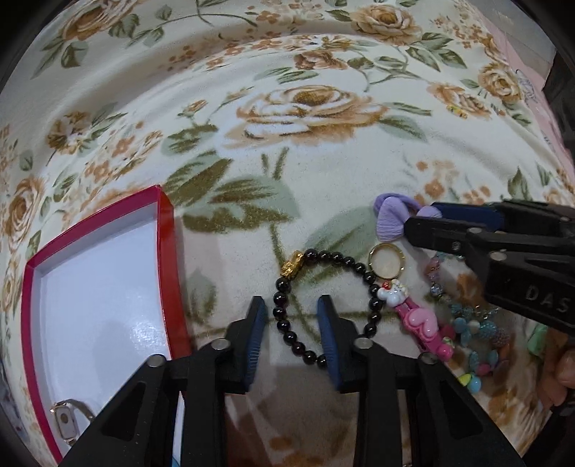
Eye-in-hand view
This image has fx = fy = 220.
* **camera range gap the surface at (185, 297) over the surface at (418, 346):** 2.6 cm
* **closest to lens, the surface at (129, 103) or the surface at (107, 185):** The surface at (107, 185)
* **distance from camera to the surface at (110, 311):** 11.5 cm
* **the surface at (286, 118) depth from viewpoint:** 18.2 cm
* **3D distance between the surface at (418, 346) and the surface at (265, 79):** 31.1 cm
* **distance the surface at (107, 185) to the surface at (286, 118):** 21.1 cm
